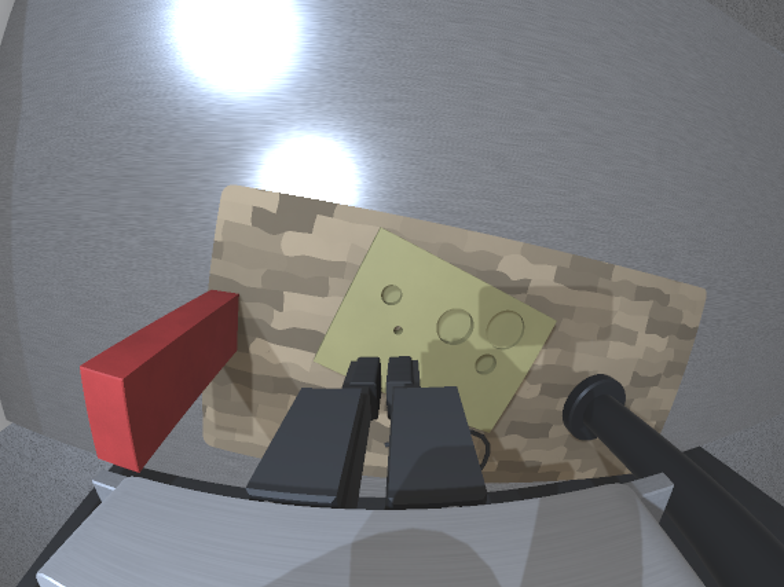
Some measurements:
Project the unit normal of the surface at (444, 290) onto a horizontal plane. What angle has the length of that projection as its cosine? 90°
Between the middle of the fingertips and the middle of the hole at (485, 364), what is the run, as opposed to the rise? 15 centimeters
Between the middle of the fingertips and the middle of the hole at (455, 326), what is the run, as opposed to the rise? 10 centimeters
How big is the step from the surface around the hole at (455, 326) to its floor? 1 centimeter
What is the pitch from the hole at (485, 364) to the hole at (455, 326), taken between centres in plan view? 6 centimeters
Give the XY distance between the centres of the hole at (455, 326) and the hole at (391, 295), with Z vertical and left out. 7 centimeters
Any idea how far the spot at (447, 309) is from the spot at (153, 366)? 27 centimeters
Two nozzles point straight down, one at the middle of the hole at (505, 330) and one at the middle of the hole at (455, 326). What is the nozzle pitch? 6 centimeters
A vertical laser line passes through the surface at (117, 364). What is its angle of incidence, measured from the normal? 90°
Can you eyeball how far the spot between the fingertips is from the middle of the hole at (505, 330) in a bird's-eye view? 15 centimeters
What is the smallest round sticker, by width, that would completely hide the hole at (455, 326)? 4 centimeters
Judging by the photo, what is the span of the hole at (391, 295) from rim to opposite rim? 2 centimeters
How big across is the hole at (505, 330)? 4 centimeters
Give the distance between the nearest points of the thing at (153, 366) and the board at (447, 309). 8 centimeters
